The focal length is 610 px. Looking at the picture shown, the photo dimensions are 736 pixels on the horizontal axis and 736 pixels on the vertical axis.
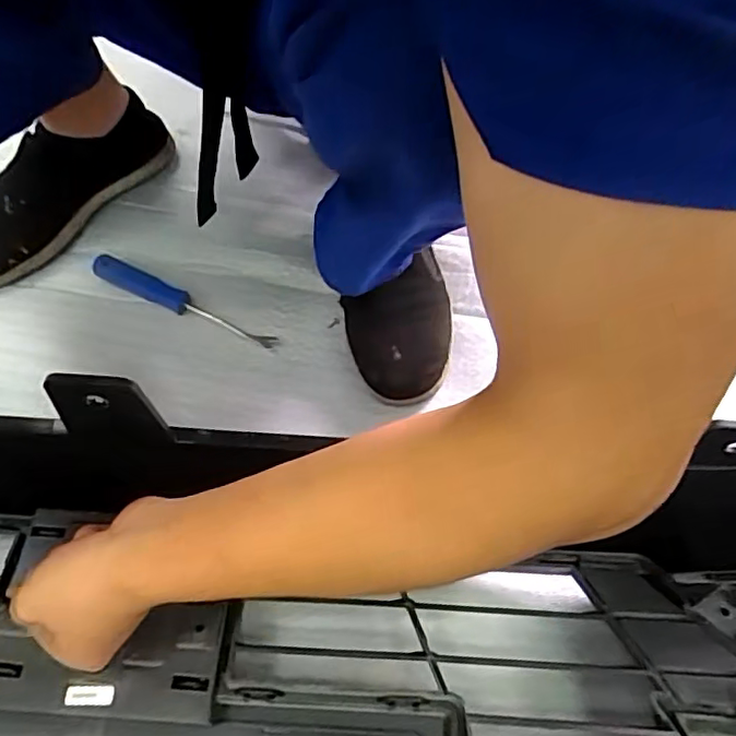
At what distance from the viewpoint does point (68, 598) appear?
0.32 m

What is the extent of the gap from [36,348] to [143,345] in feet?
0.30

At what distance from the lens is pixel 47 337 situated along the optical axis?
22.26 inches

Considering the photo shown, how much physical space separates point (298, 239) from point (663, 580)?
1.463ft

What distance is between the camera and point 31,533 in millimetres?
427

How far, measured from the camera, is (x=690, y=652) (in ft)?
1.23

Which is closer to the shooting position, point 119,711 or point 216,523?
point 216,523

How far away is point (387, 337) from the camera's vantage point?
0.54 meters

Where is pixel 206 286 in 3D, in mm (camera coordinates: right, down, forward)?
(-159, -80, 602)

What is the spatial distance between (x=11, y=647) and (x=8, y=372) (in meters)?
0.24

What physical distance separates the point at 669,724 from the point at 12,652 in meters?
0.40

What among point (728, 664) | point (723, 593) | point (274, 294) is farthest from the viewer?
point (274, 294)

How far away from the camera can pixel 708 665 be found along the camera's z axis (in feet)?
1.21

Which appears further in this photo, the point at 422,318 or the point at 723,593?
the point at 422,318

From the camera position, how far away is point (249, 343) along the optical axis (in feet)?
1.89

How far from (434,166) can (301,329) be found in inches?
13.53

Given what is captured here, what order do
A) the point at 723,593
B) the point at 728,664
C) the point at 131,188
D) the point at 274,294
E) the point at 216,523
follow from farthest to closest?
1. the point at 131,188
2. the point at 274,294
3. the point at 723,593
4. the point at 728,664
5. the point at 216,523

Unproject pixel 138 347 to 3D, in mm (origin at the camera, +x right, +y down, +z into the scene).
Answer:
(-215, -19, 571)

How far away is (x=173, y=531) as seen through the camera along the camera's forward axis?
0.32m

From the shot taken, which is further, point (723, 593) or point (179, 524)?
point (723, 593)

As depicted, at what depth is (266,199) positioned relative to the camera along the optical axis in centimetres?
65.4

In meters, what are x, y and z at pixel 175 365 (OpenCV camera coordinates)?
(-0.179, -0.003, 0.567)

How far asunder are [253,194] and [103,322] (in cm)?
20.6
